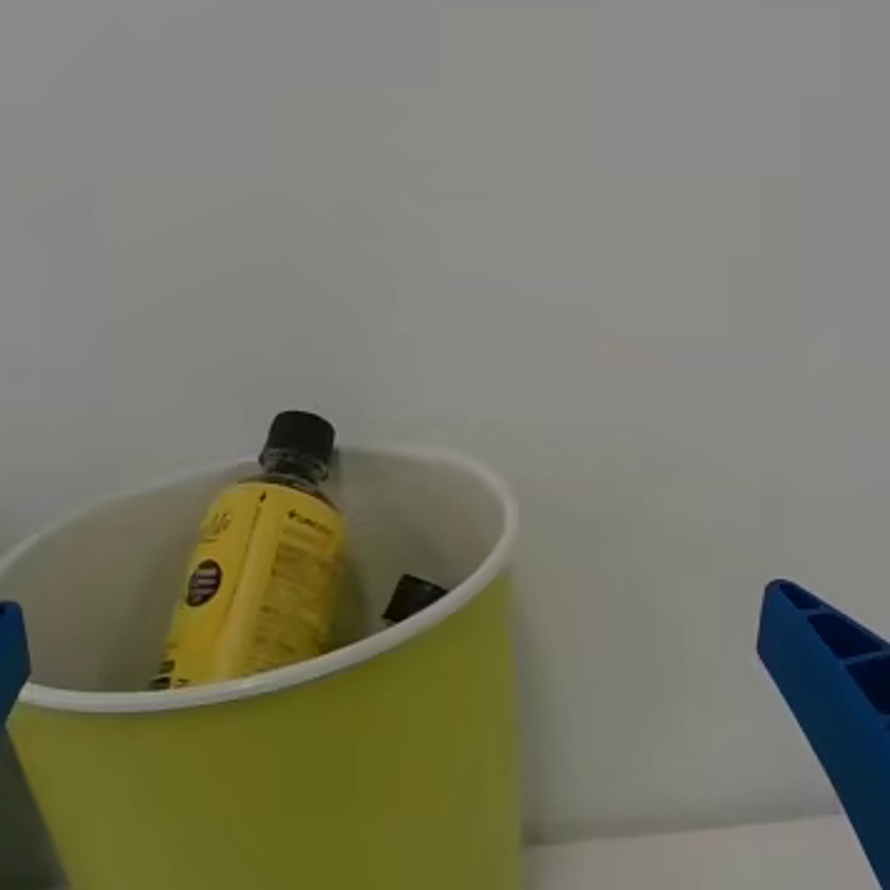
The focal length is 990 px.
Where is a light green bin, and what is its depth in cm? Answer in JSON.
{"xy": [299, 886], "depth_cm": 30.2}
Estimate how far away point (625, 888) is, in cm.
47.1
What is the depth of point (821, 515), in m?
0.463
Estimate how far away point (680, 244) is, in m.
0.431
